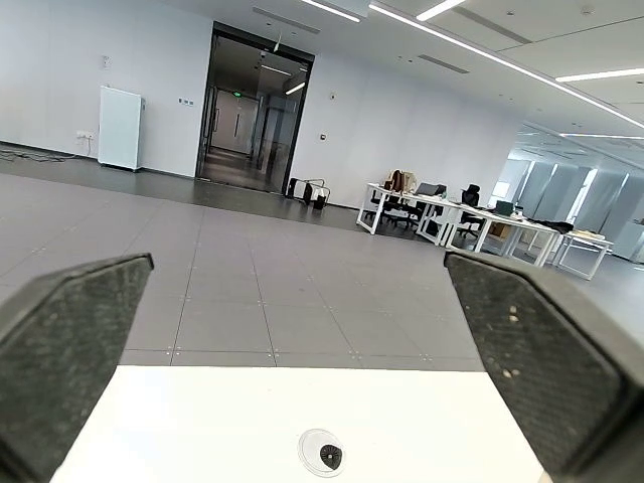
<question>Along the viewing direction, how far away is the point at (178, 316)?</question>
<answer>168.5 centimeters</answer>
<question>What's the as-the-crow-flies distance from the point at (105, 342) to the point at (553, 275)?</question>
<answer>10.3 centimeters</answer>
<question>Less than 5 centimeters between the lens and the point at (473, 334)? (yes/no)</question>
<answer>no</answer>
